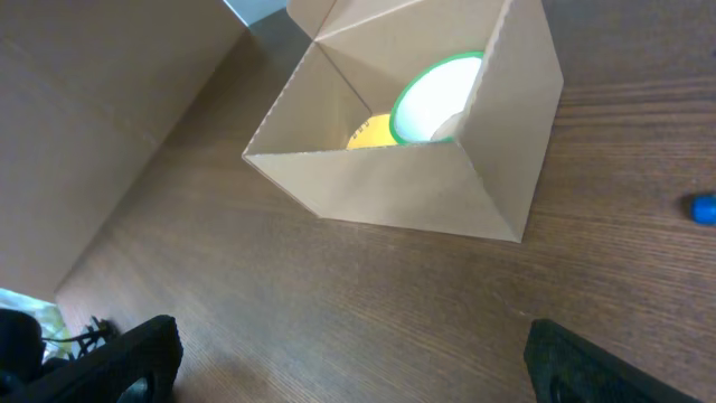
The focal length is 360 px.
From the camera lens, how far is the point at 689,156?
19.4 centimetres

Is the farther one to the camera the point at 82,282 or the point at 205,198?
the point at 82,282

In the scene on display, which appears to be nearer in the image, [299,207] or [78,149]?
[299,207]

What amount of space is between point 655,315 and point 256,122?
0.543m

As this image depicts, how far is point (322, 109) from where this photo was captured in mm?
344

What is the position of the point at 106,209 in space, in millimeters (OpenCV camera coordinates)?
(-568, 22, 825)

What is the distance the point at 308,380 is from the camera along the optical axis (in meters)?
0.263

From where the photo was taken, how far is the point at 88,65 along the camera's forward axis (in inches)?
30.27

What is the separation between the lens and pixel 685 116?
206 millimetres

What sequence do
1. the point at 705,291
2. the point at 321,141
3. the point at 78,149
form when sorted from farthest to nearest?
1. the point at 78,149
2. the point at 321,141
3. the point at 705,291

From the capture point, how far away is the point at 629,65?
24.4 cm

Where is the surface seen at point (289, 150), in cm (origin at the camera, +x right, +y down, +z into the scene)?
(-5.7, -4.3, 31.6)

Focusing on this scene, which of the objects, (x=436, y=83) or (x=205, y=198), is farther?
(x=205, y=198)

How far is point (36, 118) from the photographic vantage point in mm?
724

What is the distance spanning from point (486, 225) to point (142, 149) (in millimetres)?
873

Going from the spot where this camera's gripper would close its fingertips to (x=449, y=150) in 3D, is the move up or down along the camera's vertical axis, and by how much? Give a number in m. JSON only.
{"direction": "up", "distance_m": 0.057}

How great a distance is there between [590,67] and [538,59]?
0.218 feet

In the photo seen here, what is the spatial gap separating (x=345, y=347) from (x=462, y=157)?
16.6 centimetres

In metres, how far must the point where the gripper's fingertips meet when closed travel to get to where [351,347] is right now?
0.176

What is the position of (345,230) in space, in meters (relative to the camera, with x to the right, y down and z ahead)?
(-0.009, 0.027, 0.326)

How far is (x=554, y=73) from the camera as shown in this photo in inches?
9.82

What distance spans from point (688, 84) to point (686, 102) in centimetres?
1.4

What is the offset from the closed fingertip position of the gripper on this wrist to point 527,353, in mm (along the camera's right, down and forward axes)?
(46, 6, 0)

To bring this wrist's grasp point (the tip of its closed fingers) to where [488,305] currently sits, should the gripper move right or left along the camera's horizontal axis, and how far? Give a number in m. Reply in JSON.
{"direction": "right", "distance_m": 0.080}

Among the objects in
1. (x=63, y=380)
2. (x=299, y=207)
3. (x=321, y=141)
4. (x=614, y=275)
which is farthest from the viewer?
(x=299, y=207)

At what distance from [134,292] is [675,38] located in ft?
2.120

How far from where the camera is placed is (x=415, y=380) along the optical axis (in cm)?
21.8
